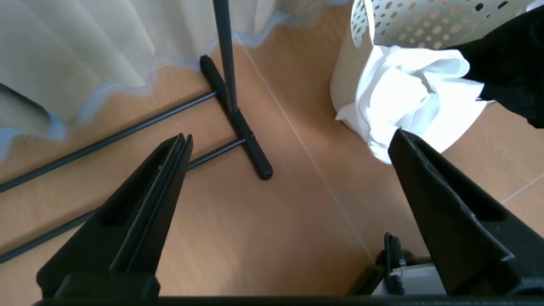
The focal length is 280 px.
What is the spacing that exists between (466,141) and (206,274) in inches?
32.54

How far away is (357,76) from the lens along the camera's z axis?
0.540 metres

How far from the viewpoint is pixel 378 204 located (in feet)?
2.477

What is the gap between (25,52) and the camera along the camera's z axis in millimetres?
534

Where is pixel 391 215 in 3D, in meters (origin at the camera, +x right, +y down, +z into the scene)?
(0.328, 0.172, 0.749)

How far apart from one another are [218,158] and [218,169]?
0.102 ft

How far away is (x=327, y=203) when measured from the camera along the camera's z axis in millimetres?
745

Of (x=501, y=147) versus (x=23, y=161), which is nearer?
(x=23, y=161)

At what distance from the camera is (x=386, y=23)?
777mm

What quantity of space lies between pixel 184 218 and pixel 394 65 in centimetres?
58.4

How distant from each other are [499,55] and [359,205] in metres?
0.444

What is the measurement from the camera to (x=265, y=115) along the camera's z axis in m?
0.809

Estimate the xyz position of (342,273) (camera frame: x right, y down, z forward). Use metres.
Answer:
(0.184, 0.305, 0.696)

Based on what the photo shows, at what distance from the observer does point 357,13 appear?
56.8 centimetres

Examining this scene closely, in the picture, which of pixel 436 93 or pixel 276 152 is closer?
pixel 436 93

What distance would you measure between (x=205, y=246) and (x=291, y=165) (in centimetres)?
30.7

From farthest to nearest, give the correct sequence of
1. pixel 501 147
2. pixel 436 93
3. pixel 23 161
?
1. pixel 501 147
2. pixel 23 161
3. pixel 436 93

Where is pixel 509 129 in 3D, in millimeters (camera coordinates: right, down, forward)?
(742, -68, 855)

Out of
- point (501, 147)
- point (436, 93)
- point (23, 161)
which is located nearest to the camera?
point (436, 93)

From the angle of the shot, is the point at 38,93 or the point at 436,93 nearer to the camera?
the point at 436,93

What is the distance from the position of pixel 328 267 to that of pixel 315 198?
0.175m

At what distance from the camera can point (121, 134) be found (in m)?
0.746

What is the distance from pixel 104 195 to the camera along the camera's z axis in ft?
2.334
